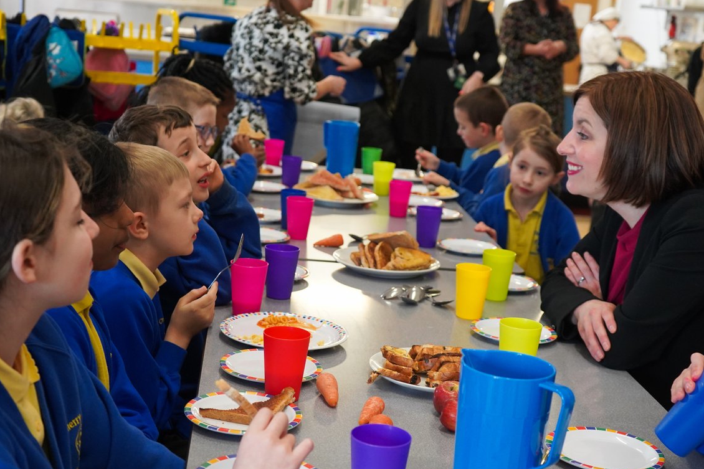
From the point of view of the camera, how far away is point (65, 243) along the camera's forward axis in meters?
0.93

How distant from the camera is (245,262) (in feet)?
5.62

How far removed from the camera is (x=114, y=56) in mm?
5809

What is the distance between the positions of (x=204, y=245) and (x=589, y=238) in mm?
941

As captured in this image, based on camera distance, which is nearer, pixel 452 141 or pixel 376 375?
pixel 376 375

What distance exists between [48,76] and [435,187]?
2685mm

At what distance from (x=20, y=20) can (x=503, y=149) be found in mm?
3518

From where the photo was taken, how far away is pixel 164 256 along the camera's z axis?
175 cm

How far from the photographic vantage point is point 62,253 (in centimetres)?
93

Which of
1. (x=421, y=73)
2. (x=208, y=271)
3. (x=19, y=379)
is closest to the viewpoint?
(x=19, y=379)

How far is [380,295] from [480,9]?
3.50 meters

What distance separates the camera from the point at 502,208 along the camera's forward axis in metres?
3.12

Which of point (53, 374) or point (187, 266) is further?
point (187, 266)

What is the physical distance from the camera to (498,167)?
351 cm

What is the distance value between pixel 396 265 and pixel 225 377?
0.79 meters

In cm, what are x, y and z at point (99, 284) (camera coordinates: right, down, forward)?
(-48, 10, 157)

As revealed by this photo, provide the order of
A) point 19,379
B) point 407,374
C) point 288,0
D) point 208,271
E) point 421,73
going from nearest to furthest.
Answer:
point 19,379
point 407,374
point 208,271
point 288,0
point 421,73

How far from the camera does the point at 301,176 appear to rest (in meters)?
3.57

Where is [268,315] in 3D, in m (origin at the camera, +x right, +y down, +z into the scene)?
(-0.17, 0.16, 1.66)

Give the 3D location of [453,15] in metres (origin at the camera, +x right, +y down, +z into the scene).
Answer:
(0.62, -1.32, 4.97)

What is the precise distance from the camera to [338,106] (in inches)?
195

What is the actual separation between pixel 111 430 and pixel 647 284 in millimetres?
1028

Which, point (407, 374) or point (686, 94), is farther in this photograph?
point (686, 94)
